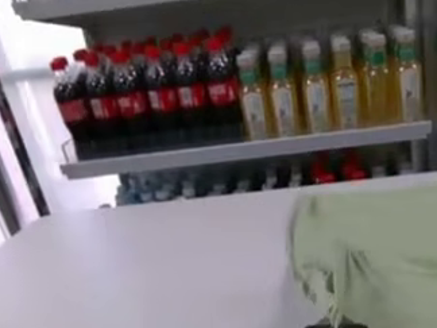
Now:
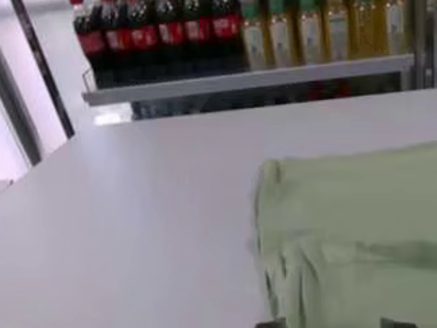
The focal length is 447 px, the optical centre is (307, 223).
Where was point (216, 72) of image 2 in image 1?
[211, 141]
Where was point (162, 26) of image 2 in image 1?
[152, 93]
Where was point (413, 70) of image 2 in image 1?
[427, 140]
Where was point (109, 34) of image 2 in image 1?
[94, 102]
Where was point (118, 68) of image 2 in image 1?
[101, 137]
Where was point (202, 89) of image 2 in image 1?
[196, 161]
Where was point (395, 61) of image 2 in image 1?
[411, 128]
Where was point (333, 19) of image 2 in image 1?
[342, 84]
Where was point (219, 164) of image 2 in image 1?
[209, 279]
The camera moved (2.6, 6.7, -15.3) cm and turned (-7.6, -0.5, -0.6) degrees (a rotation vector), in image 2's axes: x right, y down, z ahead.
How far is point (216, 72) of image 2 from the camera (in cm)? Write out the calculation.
Match in image 1: (211, 141)
Lens distortion: small
Corrected for the turn = (211, 141) rotated by (7.6, 0.5, 0.6) degrees = (213, 77)
Parallax in y = 77 − 72 = 5 px, too small to triangulate
Depth by eye ≈ 118.4 cm
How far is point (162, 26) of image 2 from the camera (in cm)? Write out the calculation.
Match in image 1: (152, 93)
Lens distortion: small
Corrected for the turn = (152, 93) rotated by (7.6, 0.5, 0.6) degrees = (151, 25)
Parallax in x = 151 − 162 = -11 px
Pixels from centre = 151 − 307 = -156 px
Depth = (focal length × move right − pixels from centre × move ahead) ÷ parallax = (447 × 2.6 − (-156) × (-15.3)) ÷ (-11) = (1162.2 − 2386.8) ÷ (-11) = -1224.6 ÷ (-11) = 111.3 cm
